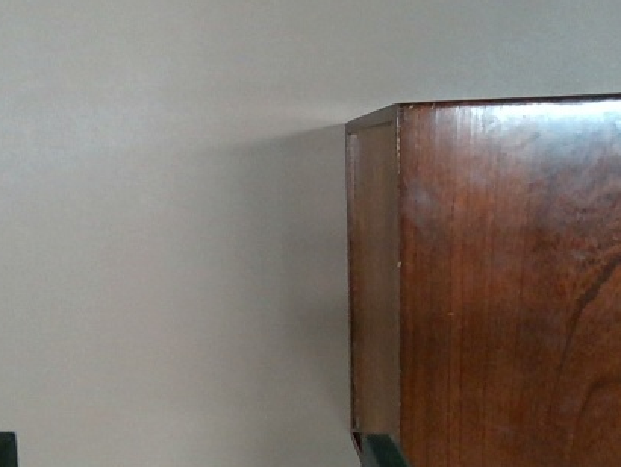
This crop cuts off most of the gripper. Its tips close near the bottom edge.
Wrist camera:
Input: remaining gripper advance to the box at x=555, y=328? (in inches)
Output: 10.2 inches or so.
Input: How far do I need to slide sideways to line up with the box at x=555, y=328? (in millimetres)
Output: From here, 249 millimetres right.
